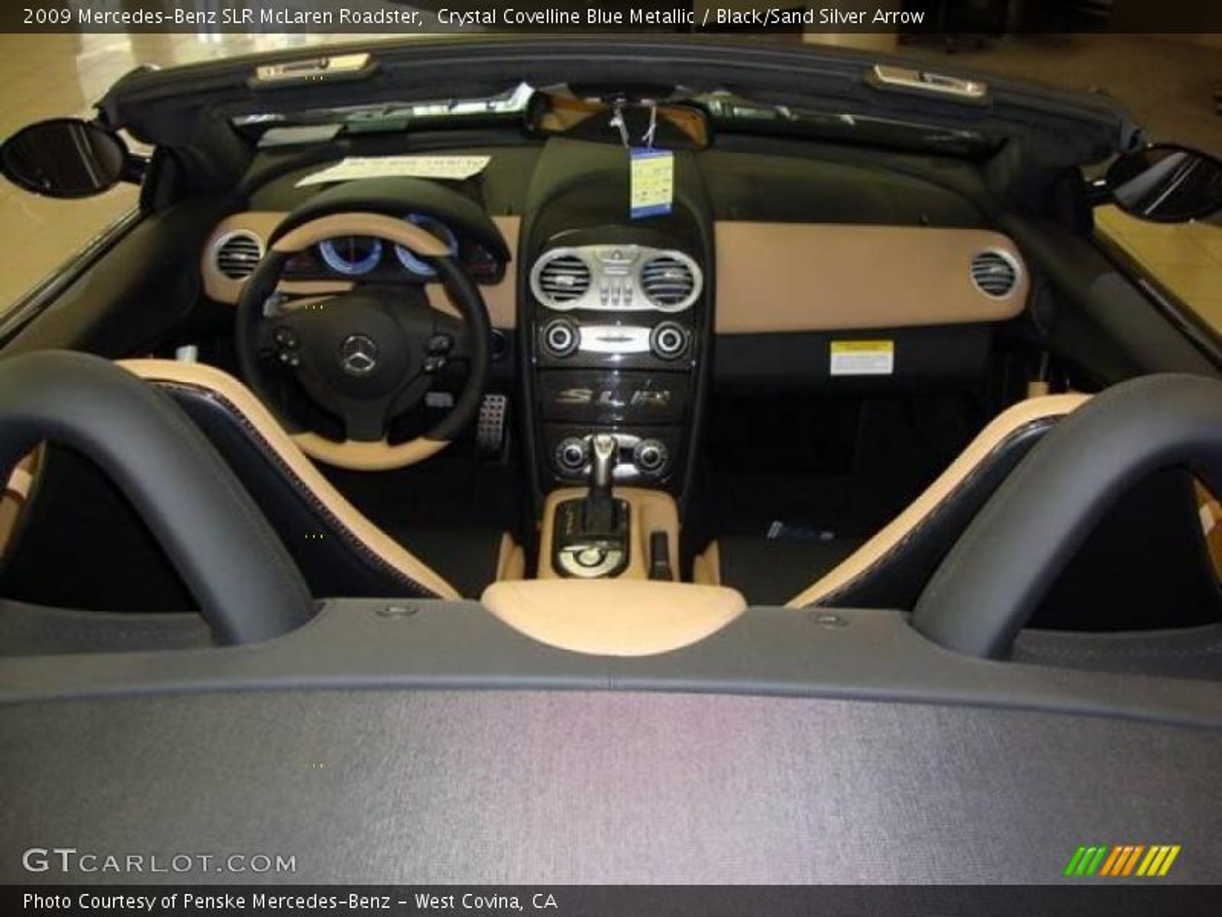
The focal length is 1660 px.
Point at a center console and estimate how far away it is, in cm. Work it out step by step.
Position in the image: (613, 361)
Edges: (613, 147), (613, 575)
Span in the image = 575 − 147 = 428 px
Real span ≈ 63.7 cm
Depth = focal length × real span / span in the image = 1660 × 63.7 / 428 = 247.1 cm
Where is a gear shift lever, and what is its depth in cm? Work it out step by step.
Position in the image: (593, 520)
Edges: (584, 578), (607, 434)
Span in the image = √((607 − 584)² + (578 − 434)²) = 146 px
Real span ≈ 20.0 cm
Depth = focal length × real span / span in the image = 1660 × 20.0 / 146 = 227.4 cm
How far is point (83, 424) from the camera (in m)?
1.254
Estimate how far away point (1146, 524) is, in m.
1.430
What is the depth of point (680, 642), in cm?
129.5
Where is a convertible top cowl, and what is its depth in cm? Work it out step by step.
Position in the image: (619, 58)
Edges: (122, 81), (1131, 119)
Span in the image = √((1131 − 122)² + (119 − 81)²) = 1010 px
Real span ≈ 109.6 cm
Depth = focal length × real span / span in the image = 1660 × 109.6 / 1010 = 180.1 cm
